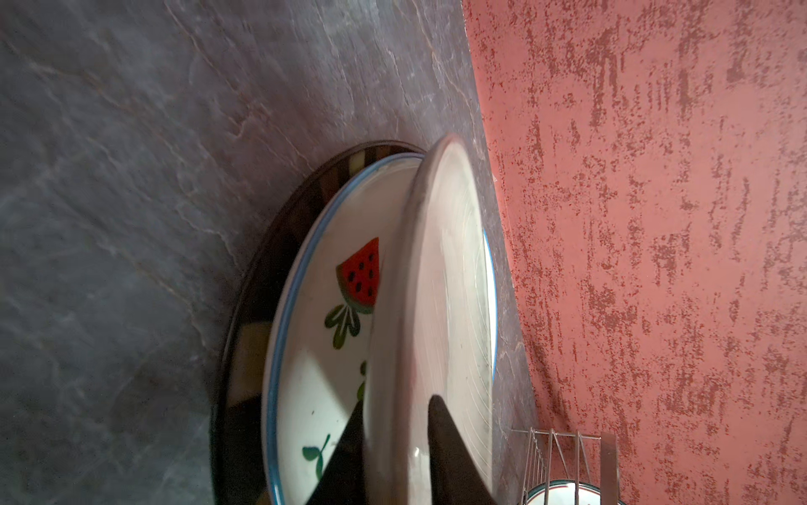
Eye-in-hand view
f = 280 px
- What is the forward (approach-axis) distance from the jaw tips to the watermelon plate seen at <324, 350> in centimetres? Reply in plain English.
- Along where the gripper points, the separation between its tips and the watermelon plate seen at <324, 350> is 2.8 cm.
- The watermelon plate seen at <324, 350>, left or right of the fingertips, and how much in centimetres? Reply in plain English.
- The off-center distance of the watermelon plate seen at <324, 350> from the gripper centerline is 3.1 cm to the left.
